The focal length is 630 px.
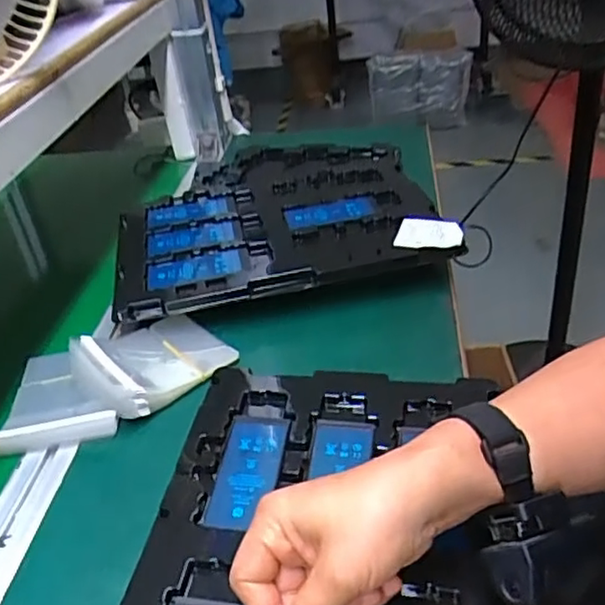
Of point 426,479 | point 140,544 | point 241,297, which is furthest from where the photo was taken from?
point 241,297

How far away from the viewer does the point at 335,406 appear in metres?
0.486

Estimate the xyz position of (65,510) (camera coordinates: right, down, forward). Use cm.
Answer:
(-16.4, 14.4, 42.7)

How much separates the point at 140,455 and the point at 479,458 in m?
0.254

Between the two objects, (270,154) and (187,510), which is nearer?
(187,510)

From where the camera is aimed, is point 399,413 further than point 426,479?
Yes

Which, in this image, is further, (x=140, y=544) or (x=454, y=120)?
(x=454, y=120)

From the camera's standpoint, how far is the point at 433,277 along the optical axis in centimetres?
59.3

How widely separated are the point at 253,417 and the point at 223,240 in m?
0.233

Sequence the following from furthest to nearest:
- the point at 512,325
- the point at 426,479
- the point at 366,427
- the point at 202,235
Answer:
1. the point at 512,325
2. the point at 202,235
3. the point at 366,427
4. the point at 426,479

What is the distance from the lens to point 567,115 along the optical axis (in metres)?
2.456

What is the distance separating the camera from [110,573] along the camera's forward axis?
387 millimetres

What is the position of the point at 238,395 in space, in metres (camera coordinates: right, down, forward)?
(-0.051, 0.074, 0.498)

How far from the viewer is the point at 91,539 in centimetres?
40.6

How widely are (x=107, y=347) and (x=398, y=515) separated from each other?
0.335 metres

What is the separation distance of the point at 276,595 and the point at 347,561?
5.0cm

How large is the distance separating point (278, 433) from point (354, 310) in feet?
0.546

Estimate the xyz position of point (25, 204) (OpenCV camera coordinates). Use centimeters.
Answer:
(-42.5, -15.0, 95.5)

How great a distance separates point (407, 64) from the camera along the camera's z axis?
2556 millimetres

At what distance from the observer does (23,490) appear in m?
0.455

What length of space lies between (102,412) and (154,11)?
1.785 feet

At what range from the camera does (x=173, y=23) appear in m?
0.840

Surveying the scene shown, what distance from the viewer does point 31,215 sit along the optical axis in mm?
974
